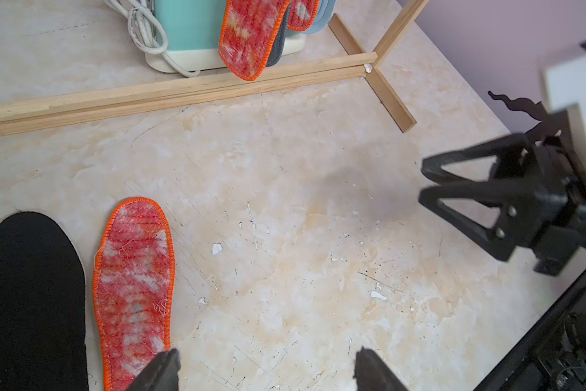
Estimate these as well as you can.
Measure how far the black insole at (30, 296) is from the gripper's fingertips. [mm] 257 millimeters.
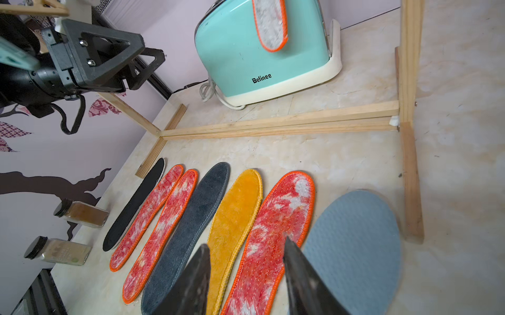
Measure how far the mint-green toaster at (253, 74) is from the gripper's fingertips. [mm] 338 millimeters.
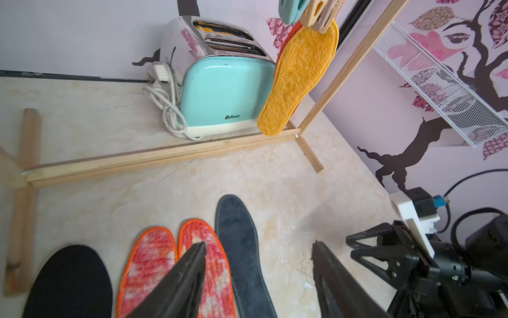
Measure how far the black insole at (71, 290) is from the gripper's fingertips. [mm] 284 millimeters.
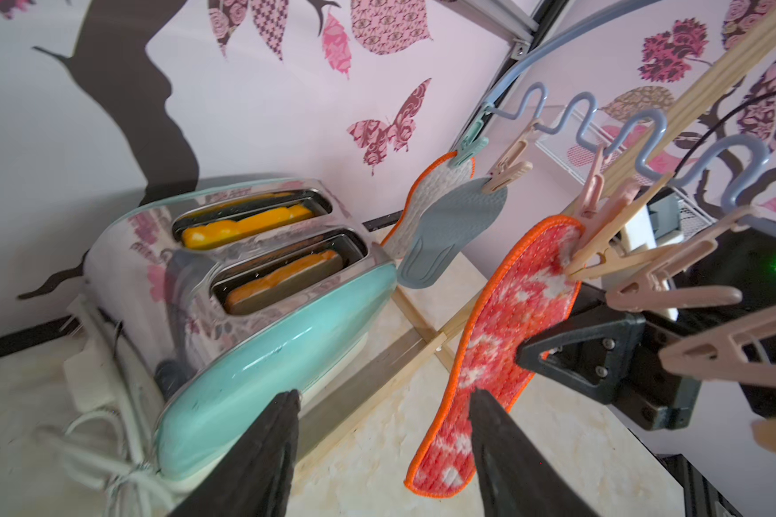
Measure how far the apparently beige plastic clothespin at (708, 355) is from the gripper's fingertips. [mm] 194 millimeters.
